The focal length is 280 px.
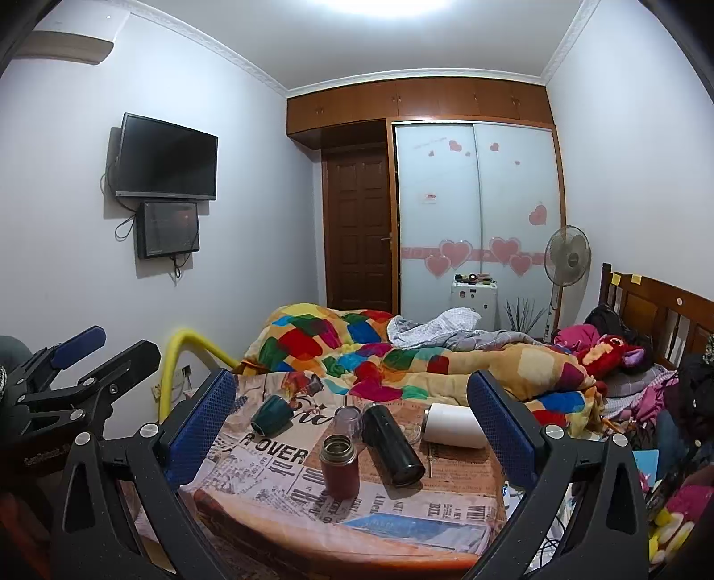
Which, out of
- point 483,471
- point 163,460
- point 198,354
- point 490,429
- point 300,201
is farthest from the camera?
point 300,201

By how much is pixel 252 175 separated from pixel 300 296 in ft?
4.475

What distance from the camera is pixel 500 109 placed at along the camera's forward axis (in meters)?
1.728

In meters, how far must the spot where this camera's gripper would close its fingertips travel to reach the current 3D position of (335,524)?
0.388

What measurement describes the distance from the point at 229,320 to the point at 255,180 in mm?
1151

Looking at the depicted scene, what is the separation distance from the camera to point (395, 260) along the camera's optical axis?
7.795ft

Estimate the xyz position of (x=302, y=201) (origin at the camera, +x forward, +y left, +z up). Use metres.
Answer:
(2.871, 0.496, 1.021)

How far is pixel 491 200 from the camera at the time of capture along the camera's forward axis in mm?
2001

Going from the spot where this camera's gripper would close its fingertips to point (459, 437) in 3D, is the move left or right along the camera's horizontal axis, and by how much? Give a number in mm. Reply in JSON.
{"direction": "right", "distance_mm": 213}

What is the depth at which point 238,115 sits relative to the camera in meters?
1.697

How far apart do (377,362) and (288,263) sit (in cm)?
185.6

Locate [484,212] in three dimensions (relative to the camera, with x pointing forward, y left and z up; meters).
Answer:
(2.043, -1.146, 0.691)

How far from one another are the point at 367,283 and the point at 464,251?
1.260 meters

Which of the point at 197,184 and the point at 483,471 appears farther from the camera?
the point at 197,184

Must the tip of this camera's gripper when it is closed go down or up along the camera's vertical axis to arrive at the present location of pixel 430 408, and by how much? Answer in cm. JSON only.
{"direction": "down", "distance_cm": 19.2}

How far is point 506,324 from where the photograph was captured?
82.61 inches

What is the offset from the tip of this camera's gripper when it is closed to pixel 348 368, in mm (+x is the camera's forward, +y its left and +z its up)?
(922, -1, -251)

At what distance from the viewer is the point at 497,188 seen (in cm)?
195.6

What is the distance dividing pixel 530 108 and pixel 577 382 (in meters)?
2.348

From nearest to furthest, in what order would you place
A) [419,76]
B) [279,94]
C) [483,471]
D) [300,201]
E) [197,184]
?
[483,471], [197,184], [419,76], [279,94], [300,201]

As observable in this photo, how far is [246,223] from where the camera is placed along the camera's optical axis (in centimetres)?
200.1

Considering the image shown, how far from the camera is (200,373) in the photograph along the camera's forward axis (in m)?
1.563

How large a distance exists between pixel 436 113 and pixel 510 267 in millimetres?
1489

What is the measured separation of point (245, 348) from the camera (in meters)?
2.029

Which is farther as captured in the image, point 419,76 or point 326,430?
point 419,76

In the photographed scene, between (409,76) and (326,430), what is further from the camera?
(409,76)

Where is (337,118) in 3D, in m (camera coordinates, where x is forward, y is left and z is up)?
(2.217, 0.105, 1.662)
